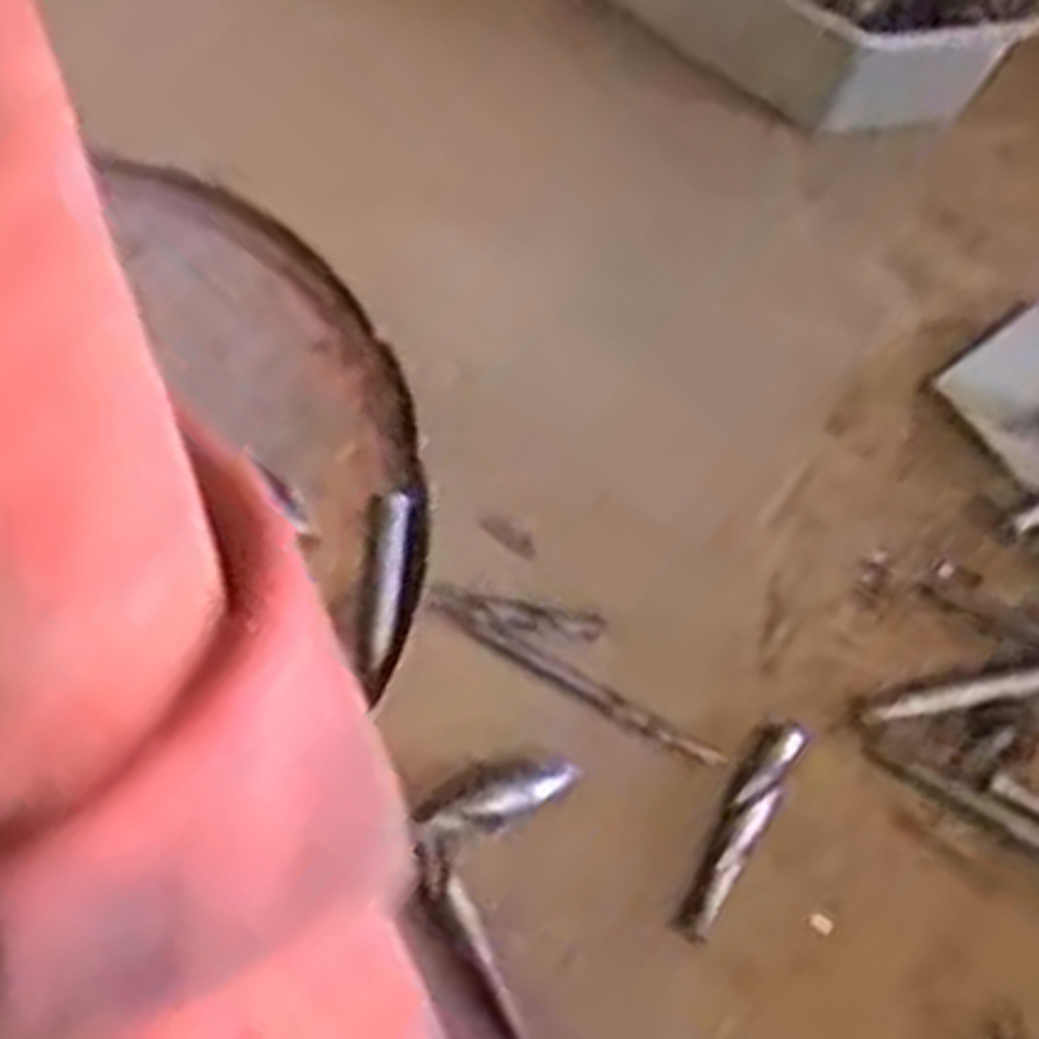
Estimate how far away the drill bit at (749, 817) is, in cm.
47.2
